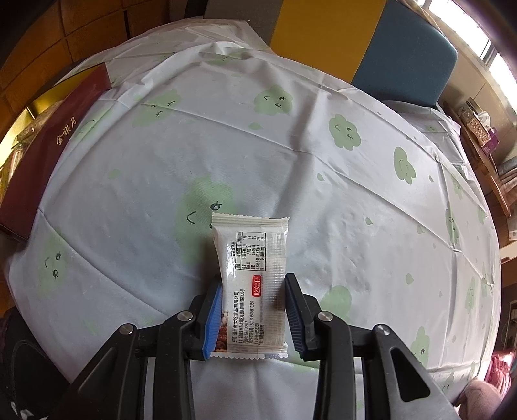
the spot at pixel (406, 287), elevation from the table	0 millimeters
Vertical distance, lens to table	130 millimeters
